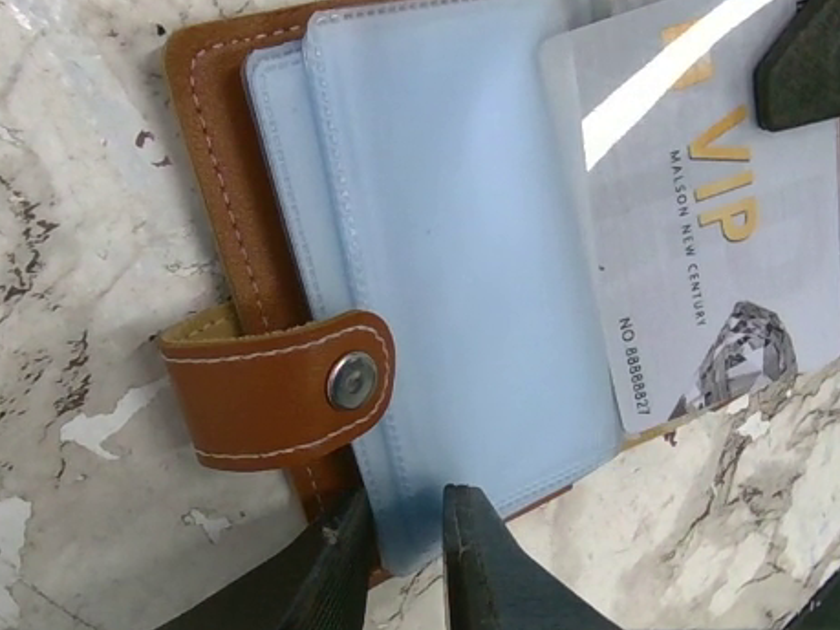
Q: Quick one: fingertip distance to the white VIP credit card at (709, 193)?
A: around 89 millimetres
